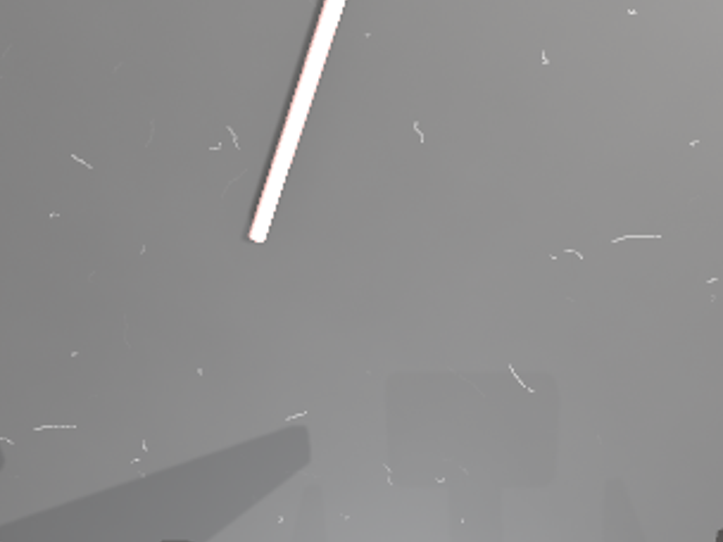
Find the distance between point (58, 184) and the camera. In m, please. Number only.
0.205

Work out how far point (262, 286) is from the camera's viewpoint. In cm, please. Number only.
21.0

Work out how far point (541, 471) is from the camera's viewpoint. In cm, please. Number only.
22.6

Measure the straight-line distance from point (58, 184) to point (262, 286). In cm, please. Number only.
5.7

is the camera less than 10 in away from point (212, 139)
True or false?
True.

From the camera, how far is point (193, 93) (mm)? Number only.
191

